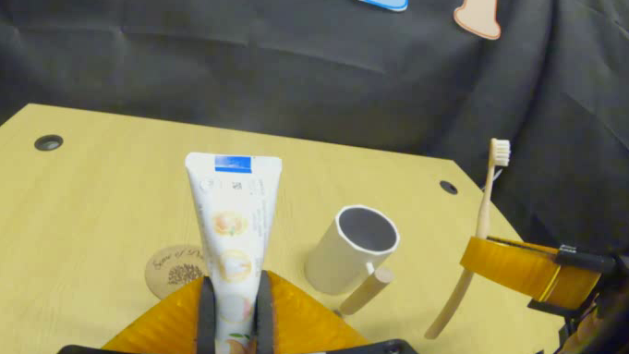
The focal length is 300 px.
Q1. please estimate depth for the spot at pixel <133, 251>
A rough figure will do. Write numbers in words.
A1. Thirty-four centimetres.

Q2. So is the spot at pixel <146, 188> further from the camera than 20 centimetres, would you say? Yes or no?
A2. Yes.

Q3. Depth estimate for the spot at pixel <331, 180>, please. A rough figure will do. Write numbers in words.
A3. Sixty-four centimetres.

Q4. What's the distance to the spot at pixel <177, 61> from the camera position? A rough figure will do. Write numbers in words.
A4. Sixty-six centimetres.

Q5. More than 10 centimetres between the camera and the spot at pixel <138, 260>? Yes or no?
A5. Yes.

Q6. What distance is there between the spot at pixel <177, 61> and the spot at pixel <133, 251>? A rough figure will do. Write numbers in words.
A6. Fifty-eight centimetres.

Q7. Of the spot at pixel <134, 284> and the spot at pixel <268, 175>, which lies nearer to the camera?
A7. The spot at pixel <268, 175>.

